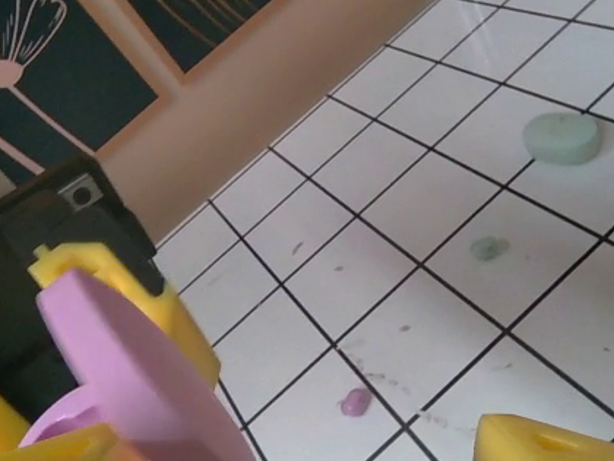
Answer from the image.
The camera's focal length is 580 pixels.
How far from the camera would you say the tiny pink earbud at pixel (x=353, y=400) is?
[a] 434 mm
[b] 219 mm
a
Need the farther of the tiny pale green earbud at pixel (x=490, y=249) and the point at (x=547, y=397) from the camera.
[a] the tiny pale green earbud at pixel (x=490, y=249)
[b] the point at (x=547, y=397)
a
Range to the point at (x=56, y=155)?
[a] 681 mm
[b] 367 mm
a
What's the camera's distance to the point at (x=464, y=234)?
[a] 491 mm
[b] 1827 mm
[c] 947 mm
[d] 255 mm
a
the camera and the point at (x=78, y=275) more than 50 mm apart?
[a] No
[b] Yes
b
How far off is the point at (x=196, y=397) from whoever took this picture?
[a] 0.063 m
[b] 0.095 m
b
